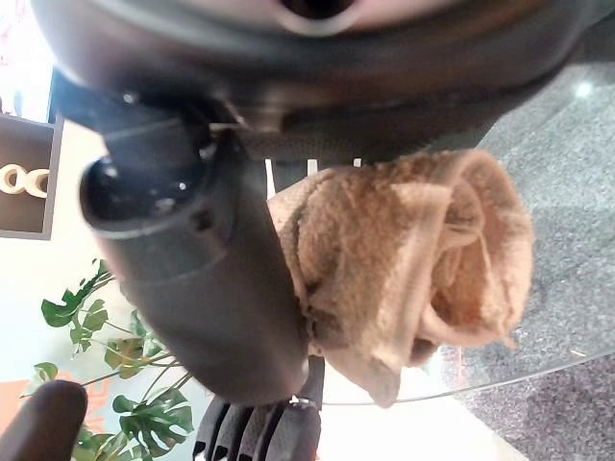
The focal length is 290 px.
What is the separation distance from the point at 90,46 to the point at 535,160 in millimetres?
638

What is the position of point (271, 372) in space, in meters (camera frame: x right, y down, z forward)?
(-0.009, 0.036, 0.079)

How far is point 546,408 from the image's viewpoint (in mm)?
467

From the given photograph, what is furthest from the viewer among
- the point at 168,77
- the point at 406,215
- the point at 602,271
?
the point at 602,271

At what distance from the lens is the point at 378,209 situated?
0.070 m

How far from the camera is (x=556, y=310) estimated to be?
0.459 metres

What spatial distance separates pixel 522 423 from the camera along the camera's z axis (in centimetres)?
49.6

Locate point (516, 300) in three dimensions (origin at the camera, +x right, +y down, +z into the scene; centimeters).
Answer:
(5.6, 1.6, 7.7)

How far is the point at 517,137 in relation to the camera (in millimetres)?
528

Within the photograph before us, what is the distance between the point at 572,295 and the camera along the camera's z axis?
0.446 m

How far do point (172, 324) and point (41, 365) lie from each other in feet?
4.183

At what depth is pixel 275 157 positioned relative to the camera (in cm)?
6.6

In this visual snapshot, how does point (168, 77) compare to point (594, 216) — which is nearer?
point (168, 77)

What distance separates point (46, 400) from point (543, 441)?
0.666 m

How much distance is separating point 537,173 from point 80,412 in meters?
0.645

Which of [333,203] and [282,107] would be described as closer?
[282,107]

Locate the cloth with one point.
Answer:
(413, 250)

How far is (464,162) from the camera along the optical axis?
0.222ft
